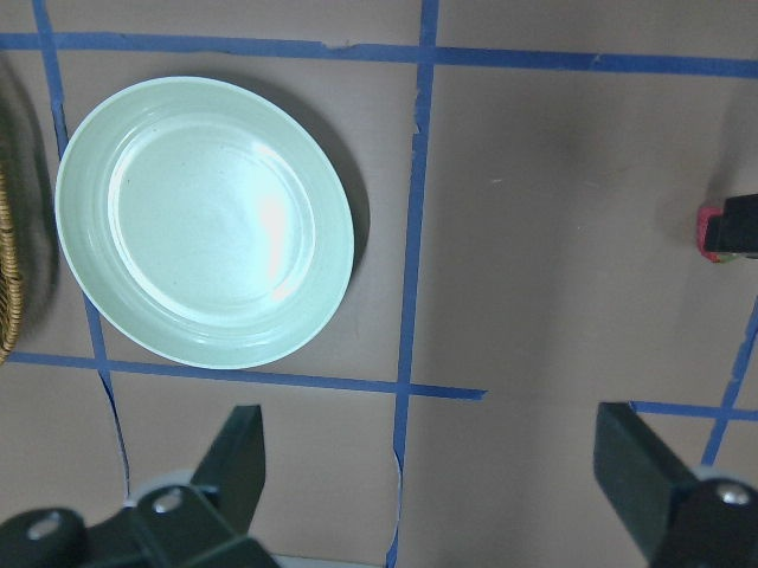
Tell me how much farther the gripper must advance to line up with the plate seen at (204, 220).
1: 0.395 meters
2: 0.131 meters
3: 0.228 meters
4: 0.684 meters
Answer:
3
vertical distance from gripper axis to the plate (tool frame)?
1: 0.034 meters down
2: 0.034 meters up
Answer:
2
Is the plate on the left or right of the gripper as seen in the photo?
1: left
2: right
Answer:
1
